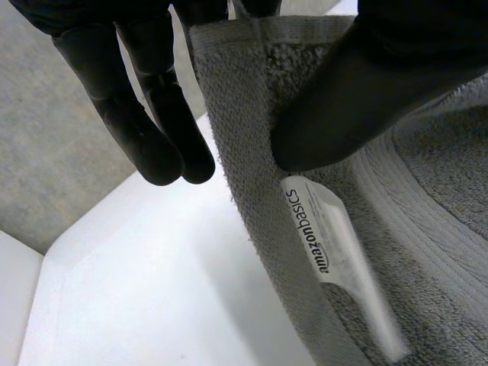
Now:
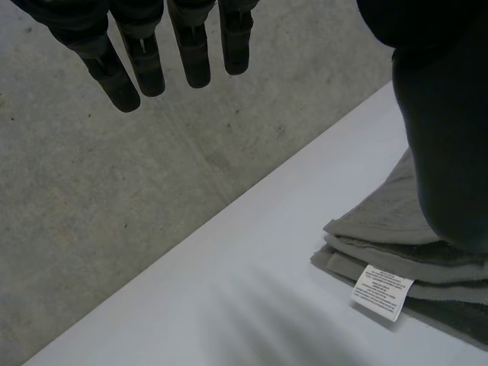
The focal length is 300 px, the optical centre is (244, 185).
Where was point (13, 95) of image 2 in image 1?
out of view
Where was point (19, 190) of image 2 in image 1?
[21, 53]
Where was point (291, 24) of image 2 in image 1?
out of view
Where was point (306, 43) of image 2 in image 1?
out of view
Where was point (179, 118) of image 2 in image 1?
out of view
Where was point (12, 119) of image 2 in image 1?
out of view
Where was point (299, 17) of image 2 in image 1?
out of view
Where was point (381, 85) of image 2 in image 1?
out of view
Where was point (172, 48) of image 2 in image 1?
out of view
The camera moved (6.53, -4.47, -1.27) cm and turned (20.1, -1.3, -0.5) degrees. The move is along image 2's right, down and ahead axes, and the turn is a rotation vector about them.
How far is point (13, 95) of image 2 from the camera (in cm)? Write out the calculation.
Match in image 1: out of view, so can't triangulate
Estimated depth ~ 52.3 cm
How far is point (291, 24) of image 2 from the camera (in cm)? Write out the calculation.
Match in image 1: out of view, so can't triangulate
Estimated depth ~ 73.8 cm
